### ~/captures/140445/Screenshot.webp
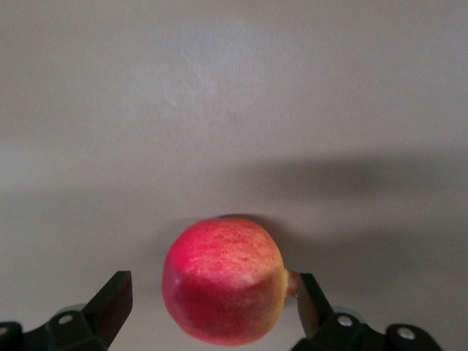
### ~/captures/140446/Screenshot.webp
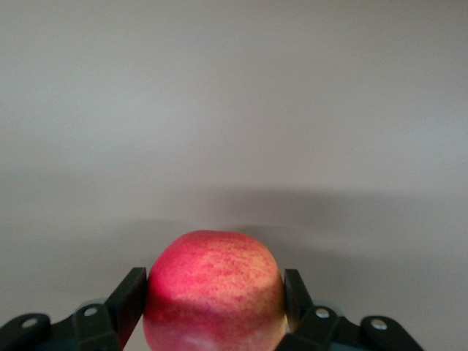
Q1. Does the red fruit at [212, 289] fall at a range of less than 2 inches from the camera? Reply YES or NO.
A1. NO

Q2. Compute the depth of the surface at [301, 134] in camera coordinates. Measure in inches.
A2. 8.9 inches

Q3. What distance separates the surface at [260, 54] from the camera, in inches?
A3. 8.8 inches

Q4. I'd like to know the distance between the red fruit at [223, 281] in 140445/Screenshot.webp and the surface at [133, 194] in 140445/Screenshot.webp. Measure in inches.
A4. 4.4 inches

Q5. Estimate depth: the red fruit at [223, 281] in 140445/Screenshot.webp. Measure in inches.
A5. 6.1 inches

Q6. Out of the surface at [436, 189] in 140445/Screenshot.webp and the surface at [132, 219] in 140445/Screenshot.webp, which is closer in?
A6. The surface at [436, 189] in 140445/Screenshot.webp

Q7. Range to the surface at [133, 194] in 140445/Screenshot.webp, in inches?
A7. 8.8 inches

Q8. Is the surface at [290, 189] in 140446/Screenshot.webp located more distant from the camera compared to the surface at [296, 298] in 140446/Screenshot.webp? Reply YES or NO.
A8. YES

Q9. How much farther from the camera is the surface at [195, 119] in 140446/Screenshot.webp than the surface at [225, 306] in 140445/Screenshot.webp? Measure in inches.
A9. 2.8 inches

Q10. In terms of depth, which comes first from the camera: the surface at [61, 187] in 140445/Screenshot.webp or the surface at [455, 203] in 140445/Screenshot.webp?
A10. The surface at [455, 203] in 140445/Screenshot.webp

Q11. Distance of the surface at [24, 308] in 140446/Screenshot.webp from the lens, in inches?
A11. 9.2 inches

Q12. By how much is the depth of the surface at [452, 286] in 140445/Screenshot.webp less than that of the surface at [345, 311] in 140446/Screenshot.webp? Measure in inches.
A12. 1.5 inches

